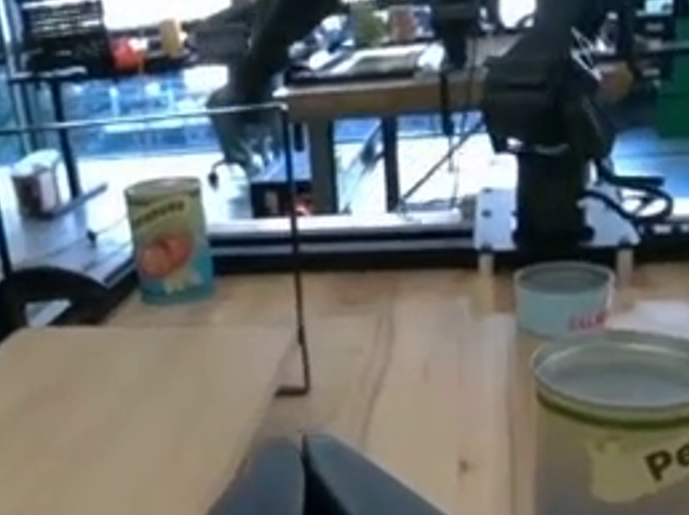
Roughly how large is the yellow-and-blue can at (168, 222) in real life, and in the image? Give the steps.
Physical size: about 10.3 cm
Edge pixels: (162, 179), (179, 300)
Size in the image = sqrt((179 - 162)^2 + (300 - 179)^2) = 122 px
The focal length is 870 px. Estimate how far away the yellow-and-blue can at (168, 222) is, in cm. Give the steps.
Depth = focal length * physical size / size in the image = 870 * 10.3 / 122 = 73.5 cm
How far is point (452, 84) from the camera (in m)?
1.886
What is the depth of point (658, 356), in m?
0.327
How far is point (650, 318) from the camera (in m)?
0.590
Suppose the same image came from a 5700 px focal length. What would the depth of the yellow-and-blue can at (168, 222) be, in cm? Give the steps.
Depth = focal length * physical size / size in the image = 5700 * 10.3 / 122 = 481.2 cm
